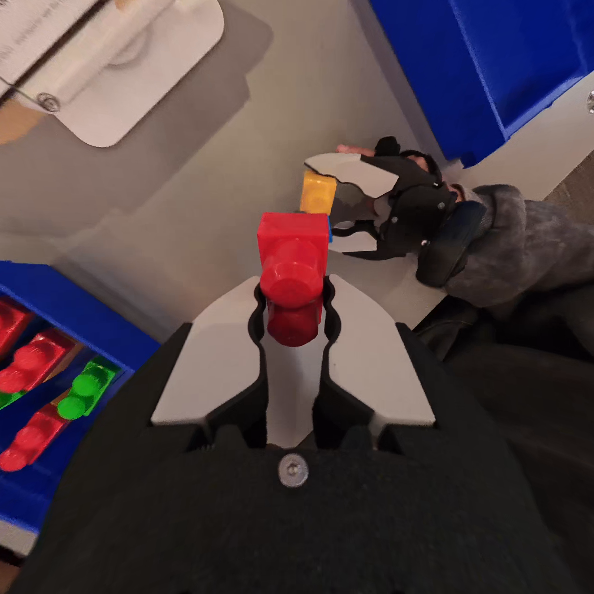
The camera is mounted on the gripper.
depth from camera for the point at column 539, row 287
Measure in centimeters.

approx. 38.7 cm

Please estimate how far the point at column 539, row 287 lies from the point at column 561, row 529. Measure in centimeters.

approx. 31.3 cm

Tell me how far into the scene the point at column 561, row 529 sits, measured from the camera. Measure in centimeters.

approx. 29.9 cm

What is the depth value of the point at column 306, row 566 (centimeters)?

approx. 3.8 cm

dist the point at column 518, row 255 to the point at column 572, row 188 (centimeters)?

approx. 156.6 cm

